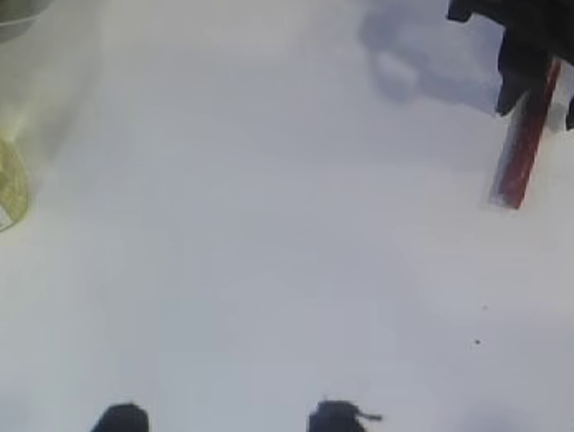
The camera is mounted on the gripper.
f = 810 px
By my estimate, pixel x=242, y=268 is 18.1 in from the camera.
The straight-line distance between pixel x=520, y=96 and pixel x=321, y=53 is 4.7 in.
From the viewpoint of this photo, pixel x=58, y=422 is 16.9 in away.
